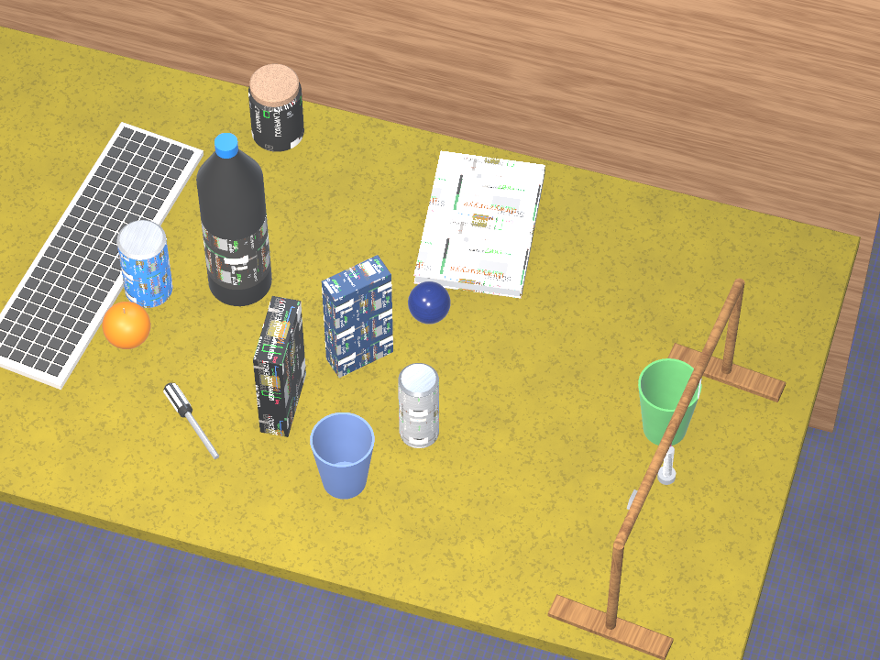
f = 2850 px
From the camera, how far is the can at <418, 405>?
3.70 m
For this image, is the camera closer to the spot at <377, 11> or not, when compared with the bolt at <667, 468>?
no
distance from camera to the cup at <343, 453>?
3.76 m
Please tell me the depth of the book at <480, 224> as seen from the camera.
3.97 m
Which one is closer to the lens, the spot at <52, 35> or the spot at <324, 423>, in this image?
the spot at <324, 423>
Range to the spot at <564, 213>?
4.01 m
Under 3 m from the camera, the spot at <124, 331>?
no
